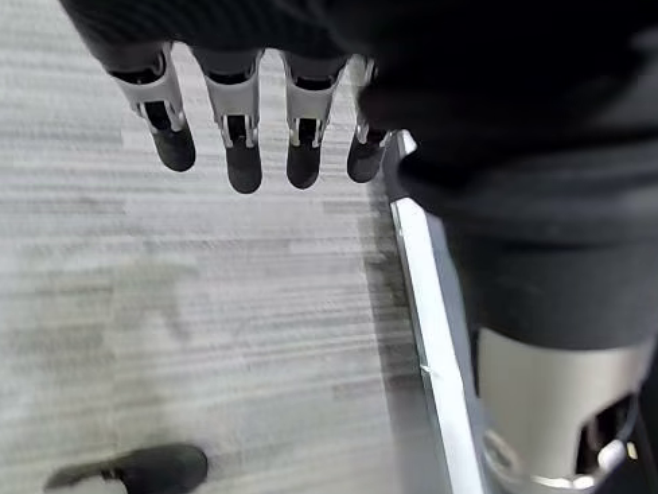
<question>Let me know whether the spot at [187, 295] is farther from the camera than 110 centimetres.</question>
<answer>no</answer>
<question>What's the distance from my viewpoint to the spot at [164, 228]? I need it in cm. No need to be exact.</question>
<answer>59</answer>
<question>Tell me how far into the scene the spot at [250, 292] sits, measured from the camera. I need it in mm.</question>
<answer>605</answer>
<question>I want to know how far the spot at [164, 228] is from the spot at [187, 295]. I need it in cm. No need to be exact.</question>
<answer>10</answer>
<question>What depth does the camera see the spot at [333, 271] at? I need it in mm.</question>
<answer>658</answer>
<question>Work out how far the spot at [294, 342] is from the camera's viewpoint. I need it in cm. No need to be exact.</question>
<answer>61</answer>
